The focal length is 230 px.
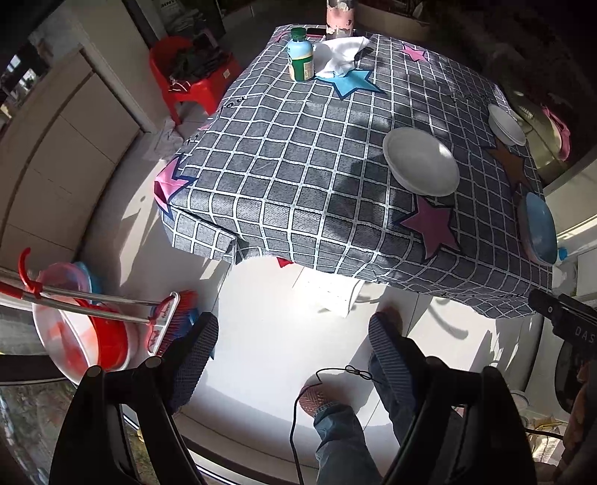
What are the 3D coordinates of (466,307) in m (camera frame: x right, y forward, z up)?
(0.746, 0.758, -0.227)

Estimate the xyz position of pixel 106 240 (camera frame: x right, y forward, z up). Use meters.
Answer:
(-1.049, 0.974, 0.076)

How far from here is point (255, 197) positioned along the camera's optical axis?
0.314 m

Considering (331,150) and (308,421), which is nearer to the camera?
(331,150)

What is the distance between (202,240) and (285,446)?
2.855 ft

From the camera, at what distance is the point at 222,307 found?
0.843 m

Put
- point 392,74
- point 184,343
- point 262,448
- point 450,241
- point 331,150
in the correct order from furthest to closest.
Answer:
1. point 262,448
2. point 392,74
3. point 331,150
4. point 450,241
5. point 184,343

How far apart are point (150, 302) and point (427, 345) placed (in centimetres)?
103.4

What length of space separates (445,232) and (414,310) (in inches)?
23.88

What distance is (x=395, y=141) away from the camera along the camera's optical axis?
11.86 inches

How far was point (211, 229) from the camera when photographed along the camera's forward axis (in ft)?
1.167

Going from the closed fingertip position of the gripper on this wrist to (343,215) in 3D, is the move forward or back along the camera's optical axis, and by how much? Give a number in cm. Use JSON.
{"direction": "forward", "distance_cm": 16.7}

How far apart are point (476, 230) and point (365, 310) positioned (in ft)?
1.873

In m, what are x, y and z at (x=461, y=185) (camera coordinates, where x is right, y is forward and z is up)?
(0.297, 0.311, 0.121)

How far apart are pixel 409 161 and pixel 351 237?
0.178m

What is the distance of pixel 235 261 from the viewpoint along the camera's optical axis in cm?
45.6

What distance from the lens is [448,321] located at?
0.756m

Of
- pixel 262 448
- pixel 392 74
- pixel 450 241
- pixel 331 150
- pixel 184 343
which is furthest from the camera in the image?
pixel 262 448

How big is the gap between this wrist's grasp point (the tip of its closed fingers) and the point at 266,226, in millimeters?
213

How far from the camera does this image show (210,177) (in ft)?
1.100

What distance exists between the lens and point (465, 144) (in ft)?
1.079

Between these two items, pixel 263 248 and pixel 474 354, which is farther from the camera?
pixel 474 354

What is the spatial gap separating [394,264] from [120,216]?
131.3cm

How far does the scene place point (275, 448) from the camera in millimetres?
688

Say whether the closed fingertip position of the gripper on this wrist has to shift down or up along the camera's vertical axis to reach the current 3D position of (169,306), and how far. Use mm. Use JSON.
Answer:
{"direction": "down", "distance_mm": 131}

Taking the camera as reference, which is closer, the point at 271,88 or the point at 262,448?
the point at 271,88

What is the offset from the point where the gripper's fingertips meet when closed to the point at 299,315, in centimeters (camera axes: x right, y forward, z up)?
(2.4, 68.4, -18.8)
